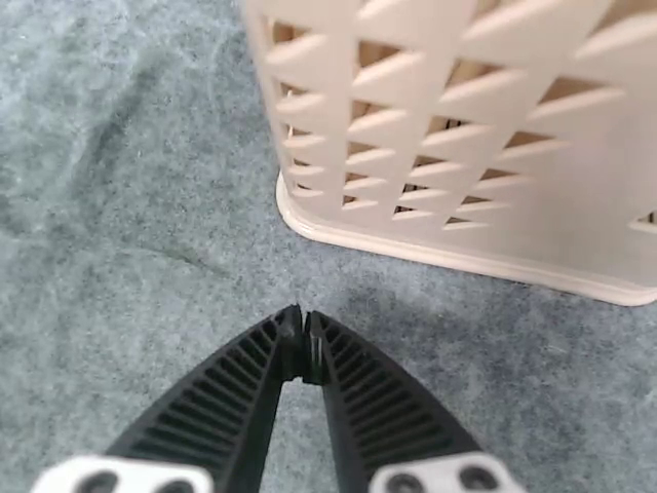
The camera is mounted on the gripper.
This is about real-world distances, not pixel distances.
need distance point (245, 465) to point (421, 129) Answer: 7.0 centimetres
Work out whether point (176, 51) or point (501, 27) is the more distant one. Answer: point (176, 51)
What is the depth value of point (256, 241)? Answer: 16.5 centimetres
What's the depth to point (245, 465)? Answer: 8.2 centimetres
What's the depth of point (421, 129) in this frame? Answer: 9.2 centimetres
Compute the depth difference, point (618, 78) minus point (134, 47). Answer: -12.1 centimetres
